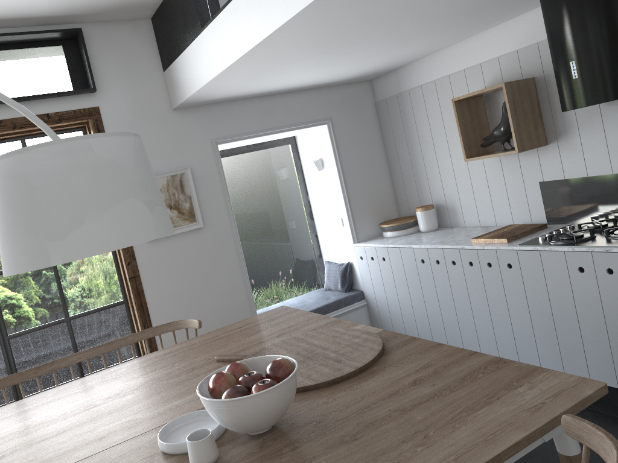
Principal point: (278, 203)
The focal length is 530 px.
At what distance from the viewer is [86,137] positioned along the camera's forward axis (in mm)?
1289

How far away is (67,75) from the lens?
3.81 m

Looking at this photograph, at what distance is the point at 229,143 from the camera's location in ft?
13.9

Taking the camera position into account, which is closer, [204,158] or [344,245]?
[204,158]

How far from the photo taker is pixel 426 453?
129 centimetres

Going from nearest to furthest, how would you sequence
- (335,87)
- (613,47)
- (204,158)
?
1. (613,47)
2. (204,158)
3. (335,87)

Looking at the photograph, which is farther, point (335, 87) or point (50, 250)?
point (335, 87)

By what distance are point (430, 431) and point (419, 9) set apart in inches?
82.4

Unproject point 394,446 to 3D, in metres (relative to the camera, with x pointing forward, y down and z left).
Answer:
(1.35, 0.62, -0.30)

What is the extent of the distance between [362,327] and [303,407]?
723 millimetres

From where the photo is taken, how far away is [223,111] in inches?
166

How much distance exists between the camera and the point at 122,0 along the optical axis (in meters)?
3.53

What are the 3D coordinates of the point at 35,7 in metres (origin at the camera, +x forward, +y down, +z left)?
(3.32, -1.22, 1.51)

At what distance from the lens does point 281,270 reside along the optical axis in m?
5.03

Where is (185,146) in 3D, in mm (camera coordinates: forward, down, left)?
(4050, -431, 705)

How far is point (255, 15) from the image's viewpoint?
103 inches

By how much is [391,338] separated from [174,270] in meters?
2.20

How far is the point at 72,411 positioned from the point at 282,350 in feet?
2.87

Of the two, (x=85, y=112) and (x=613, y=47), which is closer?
(x=613, y=47)

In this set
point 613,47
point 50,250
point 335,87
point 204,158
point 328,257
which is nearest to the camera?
point 50,250

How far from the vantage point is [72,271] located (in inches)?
148

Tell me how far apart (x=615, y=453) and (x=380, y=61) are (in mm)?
3337

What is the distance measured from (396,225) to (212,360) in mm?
2555
